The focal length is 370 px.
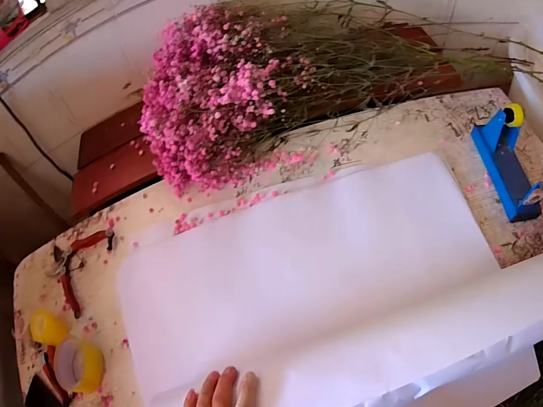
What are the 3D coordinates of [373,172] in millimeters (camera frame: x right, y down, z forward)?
(171, -55, 608)

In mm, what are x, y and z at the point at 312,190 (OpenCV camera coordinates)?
(69, -22, 610)

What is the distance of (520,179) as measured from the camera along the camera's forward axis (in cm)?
54.0

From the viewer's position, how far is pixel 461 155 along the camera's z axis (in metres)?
0.611

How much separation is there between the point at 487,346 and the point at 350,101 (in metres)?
0.521

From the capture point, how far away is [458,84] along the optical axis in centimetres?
71.2

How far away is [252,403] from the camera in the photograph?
367 mm

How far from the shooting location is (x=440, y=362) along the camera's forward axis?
0.354 meters

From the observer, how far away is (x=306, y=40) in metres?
0.660

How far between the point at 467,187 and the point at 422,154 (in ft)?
0.339

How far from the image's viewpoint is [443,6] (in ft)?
2.712

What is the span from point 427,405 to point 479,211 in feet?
1.127

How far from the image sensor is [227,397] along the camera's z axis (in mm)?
377

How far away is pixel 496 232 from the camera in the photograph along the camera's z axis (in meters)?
0.524

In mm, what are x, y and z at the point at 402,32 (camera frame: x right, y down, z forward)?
(312, -484, 881)
